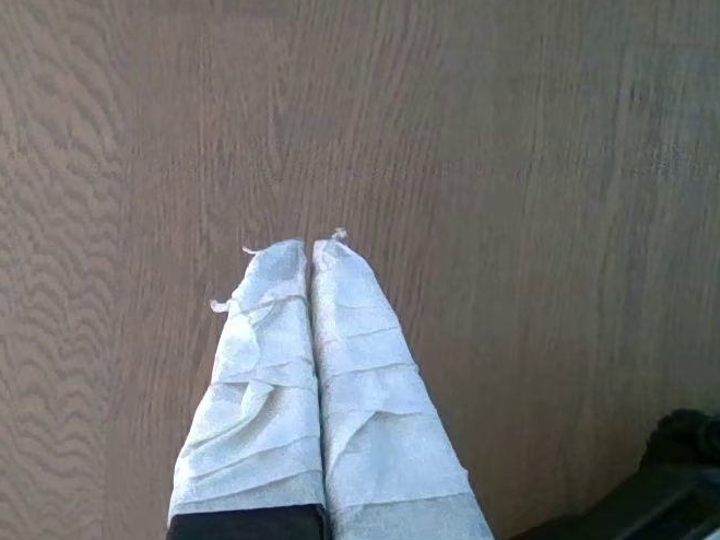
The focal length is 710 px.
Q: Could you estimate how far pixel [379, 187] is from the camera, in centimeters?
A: 59.3 centimeters.
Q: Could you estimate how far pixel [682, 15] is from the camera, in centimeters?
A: 62.1 centimeters.
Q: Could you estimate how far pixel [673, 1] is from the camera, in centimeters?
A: 62.0 centimeters.
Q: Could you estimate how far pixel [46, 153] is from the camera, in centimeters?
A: 55.2 centimeters.
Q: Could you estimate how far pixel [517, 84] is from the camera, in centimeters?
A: 60.5 centimeters.
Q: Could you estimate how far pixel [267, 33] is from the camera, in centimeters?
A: 57.5 centimeters.
